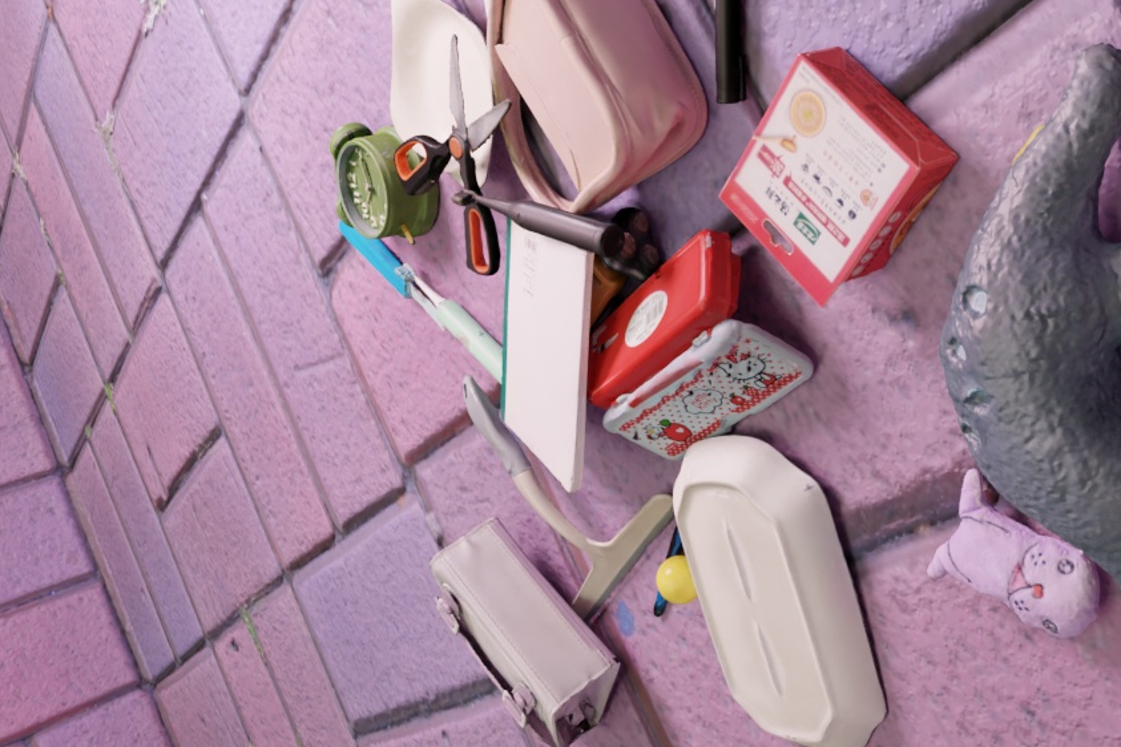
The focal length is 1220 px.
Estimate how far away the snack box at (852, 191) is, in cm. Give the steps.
Edges: (765, 110), (902, 240)
Real span parallel to the image plane ~ 12.3 cm
Span in pixels = sqrt((902 - 765)**2 + (240 - 110)**2) = 189 px
Depth = focal length * real span / span in pixels = 1220 * 12.3 / 189 = 79.4 cm
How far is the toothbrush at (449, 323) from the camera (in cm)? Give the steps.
Edges: (397, 267), (503, 370)
Real span parallel to the image plane ~ 14.7 cm
Span in pixels = sqrt((503 - 397)**2 + (370 - 267)**2) = 148 px
Depth = focal length * real span / span in pixels = 1220 * 14.7 / 148 = 121.2 cm
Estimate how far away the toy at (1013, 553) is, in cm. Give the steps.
Edges: (940, 544), (1094, 620)
Real span parallel to the image plane ~ 10.6 cm
Span in pixels = sqrt((1094 - 940)**2 + (620 - 544)**2) = 172 px
Depth = focal length * real span / span in pixels = 1220 * 10.6 / 172 = 75.2 cm
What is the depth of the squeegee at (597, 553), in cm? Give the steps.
Edges: (462, 382), (655, 538)
Real span parallel to the image plane ~ 23.2 cm
Span in pixels = sqrt((655 - 462)**2 + (538 - 382)**2) = 248 px
Depth = focal length * real span / span in pixels = 1220 * 23.2 / 248 = 114.1 cm
